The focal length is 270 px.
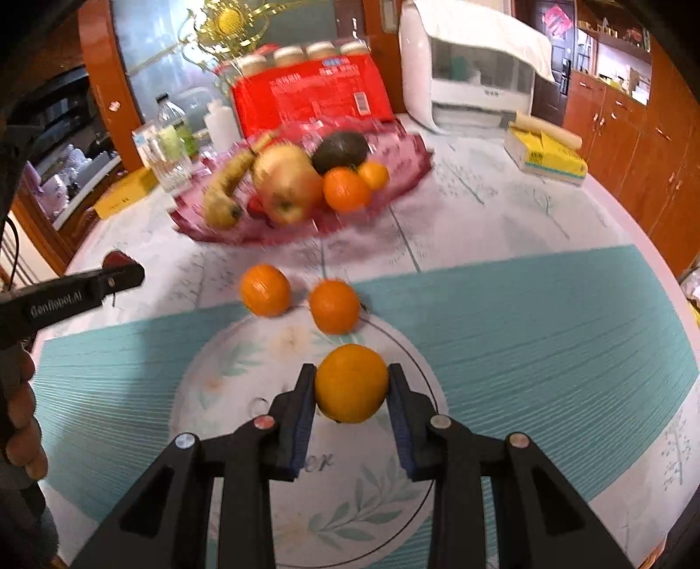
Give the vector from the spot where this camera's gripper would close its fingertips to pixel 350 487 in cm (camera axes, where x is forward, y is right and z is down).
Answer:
(0.4, -0.1, 7.5)

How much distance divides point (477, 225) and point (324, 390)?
9.47 inches

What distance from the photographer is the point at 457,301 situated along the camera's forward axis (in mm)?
203

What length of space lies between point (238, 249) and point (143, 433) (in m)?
0.207

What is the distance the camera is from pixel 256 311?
19.2cm

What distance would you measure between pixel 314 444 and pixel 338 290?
0.102m

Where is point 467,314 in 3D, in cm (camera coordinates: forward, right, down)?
(19.5, 9.1, 1.0)

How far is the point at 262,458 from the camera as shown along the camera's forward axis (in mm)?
67

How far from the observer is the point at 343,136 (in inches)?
10.44

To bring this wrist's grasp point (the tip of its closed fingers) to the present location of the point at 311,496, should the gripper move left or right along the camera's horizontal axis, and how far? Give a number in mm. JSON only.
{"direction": "left", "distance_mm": 25}

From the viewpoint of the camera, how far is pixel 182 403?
16.9 centimetres

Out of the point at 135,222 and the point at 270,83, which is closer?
the point at 270,83

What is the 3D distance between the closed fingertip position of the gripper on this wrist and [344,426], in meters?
0.051

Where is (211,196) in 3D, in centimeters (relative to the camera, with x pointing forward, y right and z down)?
(21.4, -13.2, -9.9)

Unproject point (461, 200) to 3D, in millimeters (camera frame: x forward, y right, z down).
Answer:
(283, 131, -120)

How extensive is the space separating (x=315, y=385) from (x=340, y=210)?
0.170 m

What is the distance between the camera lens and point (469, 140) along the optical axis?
0.401 m

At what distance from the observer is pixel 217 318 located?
215 millimetres

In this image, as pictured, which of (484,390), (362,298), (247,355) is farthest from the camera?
(362,298)

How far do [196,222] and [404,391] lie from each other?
0.228m

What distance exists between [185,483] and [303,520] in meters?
0.115

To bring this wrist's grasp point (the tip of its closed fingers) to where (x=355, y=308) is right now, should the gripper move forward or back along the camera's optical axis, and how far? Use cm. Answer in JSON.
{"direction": "forward", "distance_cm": 4.6}

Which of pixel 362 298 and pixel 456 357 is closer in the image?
pixel 456 357

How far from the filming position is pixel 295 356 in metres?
0.188

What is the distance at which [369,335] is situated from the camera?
19.4cm

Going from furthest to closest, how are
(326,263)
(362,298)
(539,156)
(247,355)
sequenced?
(539,156) > (326,263) > (362,298) > (247,355)

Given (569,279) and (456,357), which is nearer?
(456,357)
